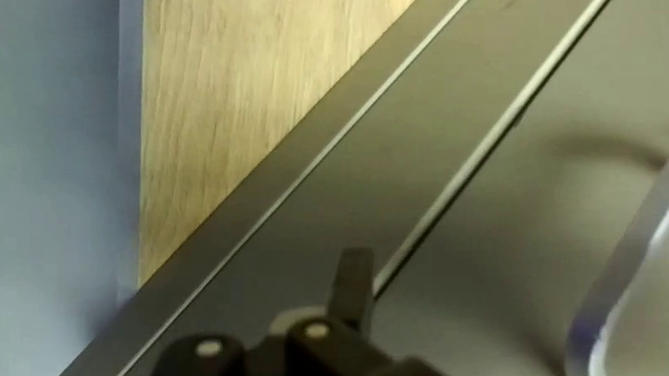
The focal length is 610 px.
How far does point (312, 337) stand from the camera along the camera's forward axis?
11.2 cm

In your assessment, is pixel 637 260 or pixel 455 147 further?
pixel 455 147

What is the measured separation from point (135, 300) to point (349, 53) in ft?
0.597

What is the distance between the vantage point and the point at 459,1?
1.209ft

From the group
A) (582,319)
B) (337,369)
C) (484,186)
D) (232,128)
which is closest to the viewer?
(337,369)

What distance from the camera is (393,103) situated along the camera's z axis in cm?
32.7

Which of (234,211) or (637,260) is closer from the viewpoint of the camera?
(637,260)

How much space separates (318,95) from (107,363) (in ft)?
0.587

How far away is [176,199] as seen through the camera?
325 millimetres

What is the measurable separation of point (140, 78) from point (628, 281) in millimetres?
231

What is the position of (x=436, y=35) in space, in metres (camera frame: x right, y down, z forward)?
(0.060, -0.089, 0.359)

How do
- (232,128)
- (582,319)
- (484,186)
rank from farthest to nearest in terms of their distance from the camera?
(232,128)
(484,186)
(582,319)

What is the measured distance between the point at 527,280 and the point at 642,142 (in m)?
0.076

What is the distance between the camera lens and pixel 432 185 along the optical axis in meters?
0.266

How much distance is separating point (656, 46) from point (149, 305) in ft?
0.879

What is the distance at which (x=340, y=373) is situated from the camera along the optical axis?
0.328ft

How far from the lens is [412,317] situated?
0.728ft

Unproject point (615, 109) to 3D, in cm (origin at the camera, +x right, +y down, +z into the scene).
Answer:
(11.8, -3.3, 24.9)

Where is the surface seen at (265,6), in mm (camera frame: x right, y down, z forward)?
(-35, -94, 329)

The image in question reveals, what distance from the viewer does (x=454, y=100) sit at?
0.302 m

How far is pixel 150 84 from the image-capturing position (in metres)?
0.303

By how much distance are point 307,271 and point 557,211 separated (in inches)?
4.29
